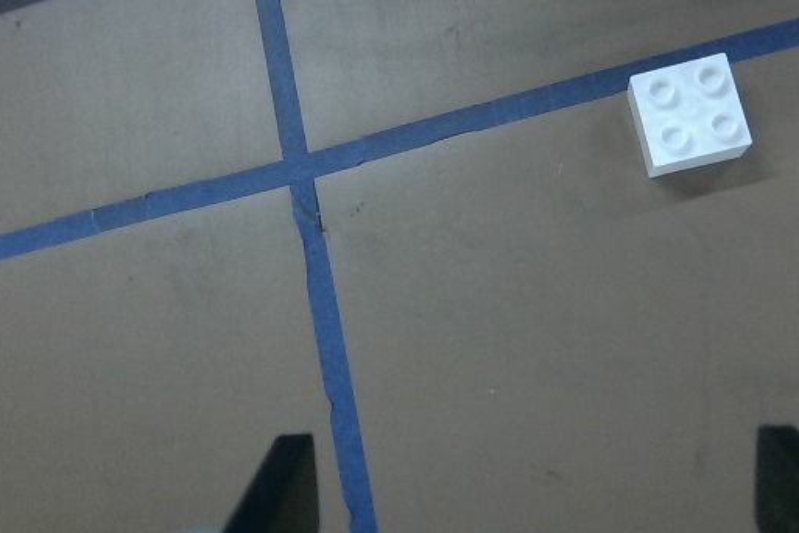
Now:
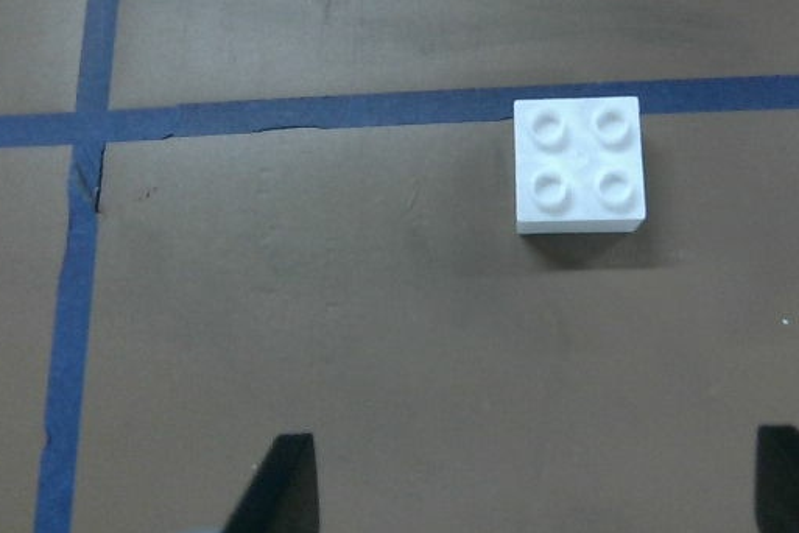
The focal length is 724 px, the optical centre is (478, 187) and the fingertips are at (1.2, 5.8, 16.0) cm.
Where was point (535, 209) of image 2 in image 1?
[667, 155]
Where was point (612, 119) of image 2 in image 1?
[710, 73]
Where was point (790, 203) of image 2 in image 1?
out of view
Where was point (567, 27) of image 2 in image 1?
[651, 9]
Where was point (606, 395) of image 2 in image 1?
[748, 283]
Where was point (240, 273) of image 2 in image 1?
[444, 253]
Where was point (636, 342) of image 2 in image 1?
[762, 239]
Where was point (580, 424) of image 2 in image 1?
[732, 309]
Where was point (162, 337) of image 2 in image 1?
[397, 312]
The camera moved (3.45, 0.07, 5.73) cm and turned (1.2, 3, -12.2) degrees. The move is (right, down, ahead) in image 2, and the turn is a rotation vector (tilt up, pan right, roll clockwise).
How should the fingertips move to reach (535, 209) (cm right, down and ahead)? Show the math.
Same point in image 1: (667, 155)
Lens distortion: small
Corrected for the turn = (667, 155) rotated by (-1.2, -3, 12.2) degrees = (628, 207)
Parallax in x = 628 - 535 = 93 px
Pixels from centre = 628 - 478 = 150 px
Depth = (focal length * move right - pixels from centre * move ahead) / parallax = (724 * 3.45 - 150 * 5.73) / 93 = (2497.8 - 859.5) / 93 = 1638.3 / 93 = 17.6 cm
Right of the camera = (x - centre x) * depth / focal length = (535 - 478) * 17.6 / 724 = 1.4 cm
Down from the camera = (y - centre y) * depth / focal length = (209 - 187) * 17.6 / 724 = 0.5 cm
Offset = (right, down, depth) - fingertips = (1.4, 0.5, 17.6) - (1.2, 5.8, 16.0) = (0.2, -5.3, 1.6) cm
Between the fingers? no
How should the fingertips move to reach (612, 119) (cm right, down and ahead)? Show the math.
Same point in image 1: (710, 73)
Lens distortion: small
Corrected for the turn = (710, 73) rotated by (-1.2, -3, 12.2) degrees = (685, 137)
Parallax in x = 685 - 612 = 73 px
Pixels from centre = 685 - 478 = 207 px
Depth = (focal length * move right - pixels from centre * move ahead) / parallax = (724 * 3.45 - 207 * 5.73) / 73 = (2497.8 - 1186.11) / 73 = 1311.69 / 73 = 18.0 cm
Right of the camera = (x - centre x) * depth / focal length = (612 - 478) * 18.0 / 724 = 3.3 cm
Down from the camera = (y - centre y) * depth / focal length = (119 - 187) * 18.0 / 724 = -1.7 cm
Offset = (right, down, depth) - fingertips = (3.3, -1.7, 18.0) - (1.2, 5.8, 16.0) = (2.1, -7.5, 2.0) cm
Between the fingers? no
